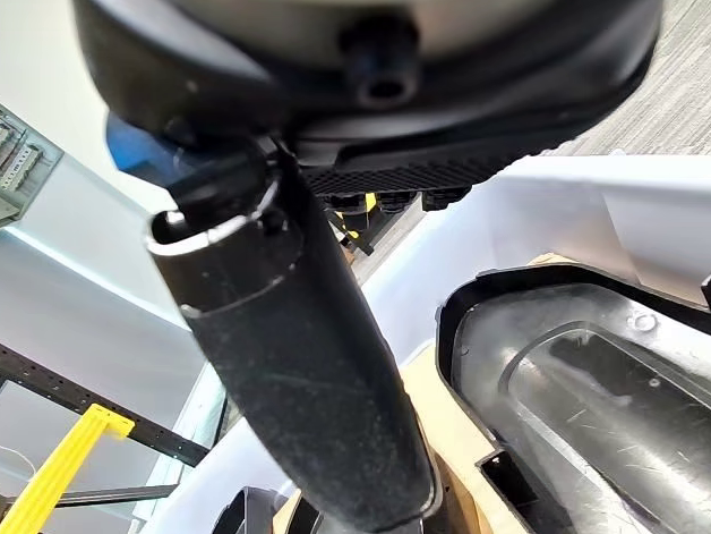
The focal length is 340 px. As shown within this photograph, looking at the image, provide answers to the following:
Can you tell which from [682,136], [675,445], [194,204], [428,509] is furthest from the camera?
[682,136]

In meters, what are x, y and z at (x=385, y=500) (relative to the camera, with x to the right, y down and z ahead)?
(0.007, 0.058, 0.082)

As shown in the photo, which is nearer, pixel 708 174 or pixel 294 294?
pixel 294 294

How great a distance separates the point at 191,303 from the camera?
0.060 m

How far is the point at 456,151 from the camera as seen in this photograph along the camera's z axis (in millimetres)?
63

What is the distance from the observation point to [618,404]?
6.22 inches

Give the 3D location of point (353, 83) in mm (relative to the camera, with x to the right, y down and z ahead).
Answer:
(0, -26, 50)

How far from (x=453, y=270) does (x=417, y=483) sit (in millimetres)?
211

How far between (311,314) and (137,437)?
837 mm

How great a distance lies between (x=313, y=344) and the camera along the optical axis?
64 mm

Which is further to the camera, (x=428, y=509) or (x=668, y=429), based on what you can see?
(x=668, y=429)

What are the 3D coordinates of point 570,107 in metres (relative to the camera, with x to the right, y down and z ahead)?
(0.035, -0.026, 0.056)

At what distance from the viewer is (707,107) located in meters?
0.670

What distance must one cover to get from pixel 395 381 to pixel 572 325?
165 millimetres

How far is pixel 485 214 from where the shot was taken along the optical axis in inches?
10.22

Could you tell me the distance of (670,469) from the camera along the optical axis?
0.132m

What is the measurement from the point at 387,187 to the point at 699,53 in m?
1.134

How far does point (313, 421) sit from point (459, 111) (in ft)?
0.210

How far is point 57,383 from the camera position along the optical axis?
67.4cm

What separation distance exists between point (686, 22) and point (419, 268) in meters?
1.162

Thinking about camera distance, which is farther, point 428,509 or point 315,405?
point 428,509

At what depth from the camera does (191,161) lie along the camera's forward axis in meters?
0.055

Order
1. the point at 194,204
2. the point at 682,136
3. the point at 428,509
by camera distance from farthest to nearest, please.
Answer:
the point at 682,136
the point at 428,509
the point at 194,204
